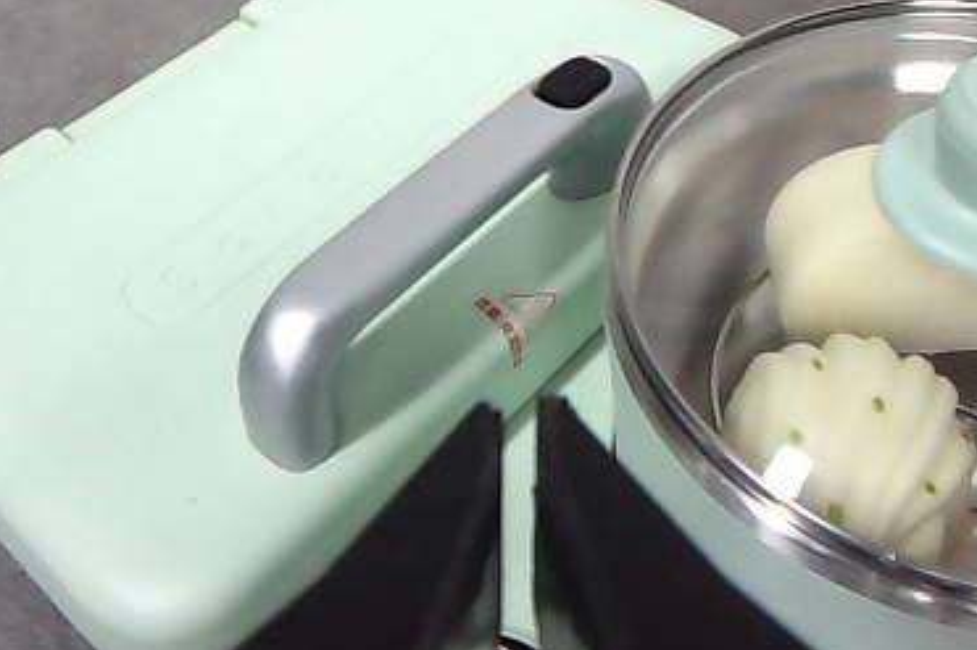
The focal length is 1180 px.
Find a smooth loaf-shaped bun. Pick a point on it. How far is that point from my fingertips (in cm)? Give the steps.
Where the fingertips would meet: pixel (523, 441), depth ≈ 12.3 cm
Smooth loaf-shaped bun: pixel (846, 272), depth ≈ 28.0 cm
Ahead = object depth - fingertip depth = 28.0 - 12.3 = 15.7 cm
Right of the fingertips ≈ 7.7 cm
Down from the fingertips ≈ -0.2 cm
Straight-line distance = √(ahead² + right² + down²) = √(15.7² + 7.7² + (-0.2)²) = 17.5 cm
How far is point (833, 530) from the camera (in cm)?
20.6
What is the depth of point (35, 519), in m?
0.282
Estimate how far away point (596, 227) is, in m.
0.335
